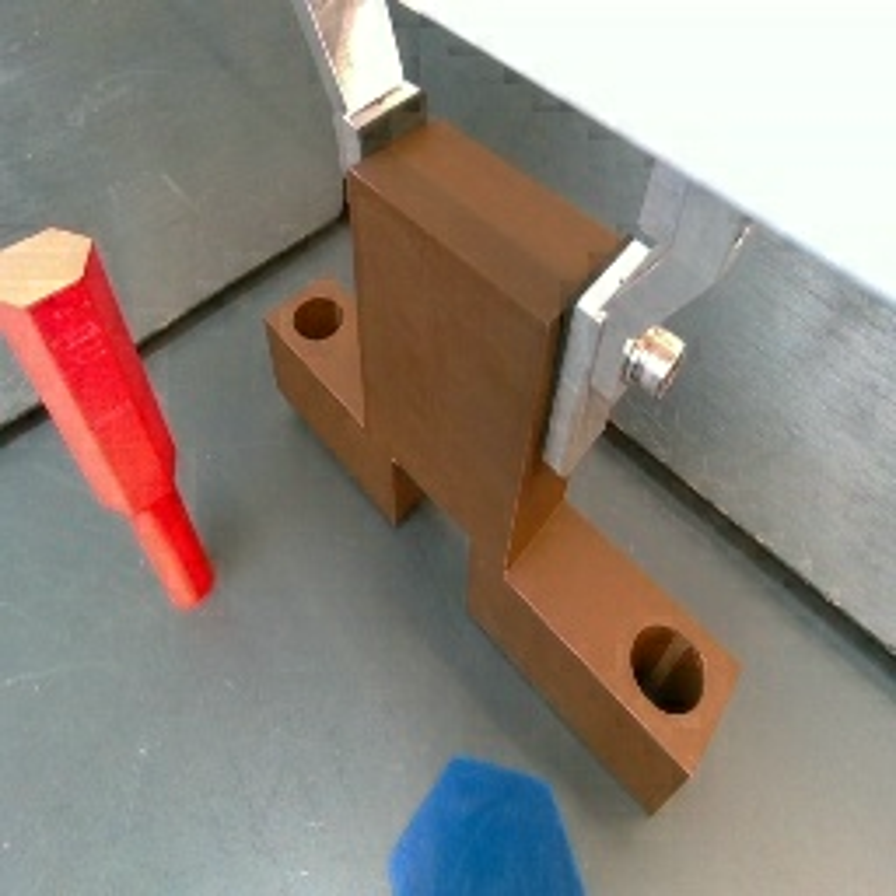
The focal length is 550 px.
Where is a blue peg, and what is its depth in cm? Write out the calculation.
Location: (484, 834)
Endpoints: (407, 826), (565, 826)
Apparent span = 565 - 407 = 158 px
Real span ≈ 1.8 cm
Depth = focal length × real span / apparent span = 550 × 1.8 / 158 = 6.3 cm
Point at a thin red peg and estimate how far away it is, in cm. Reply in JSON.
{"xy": [106, 404], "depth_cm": 13.3}
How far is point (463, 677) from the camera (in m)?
0.177
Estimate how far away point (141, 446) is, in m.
0.145
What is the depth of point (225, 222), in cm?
26.9
